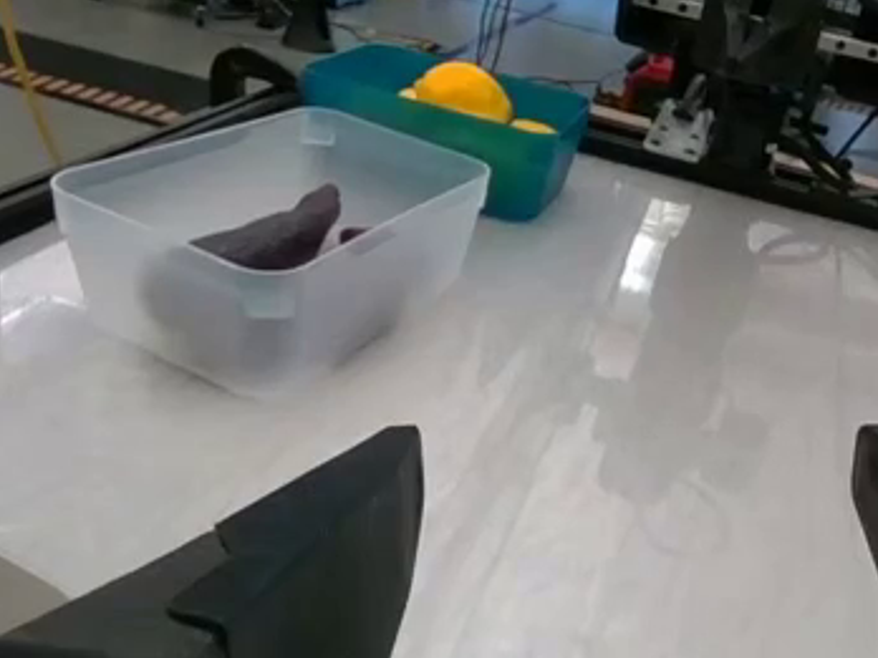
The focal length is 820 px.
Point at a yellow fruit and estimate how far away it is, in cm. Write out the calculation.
Pixel: (460, 86)
Edges: (425, 76), (507, 99)
Size in pixels = √((507 − 425)² + (99 − 76)²) = 85 px
Physical size ≈ 5.8 cm
Depth = focal length × physical size ÷ size in pixels = 820 × 5.8 ÷ 85 = 56.0 cm
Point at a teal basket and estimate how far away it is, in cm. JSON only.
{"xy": [533, 177], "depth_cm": 54.2}
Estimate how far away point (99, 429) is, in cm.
31.6
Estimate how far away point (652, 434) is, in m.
0.384
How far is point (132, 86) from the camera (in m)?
3.034
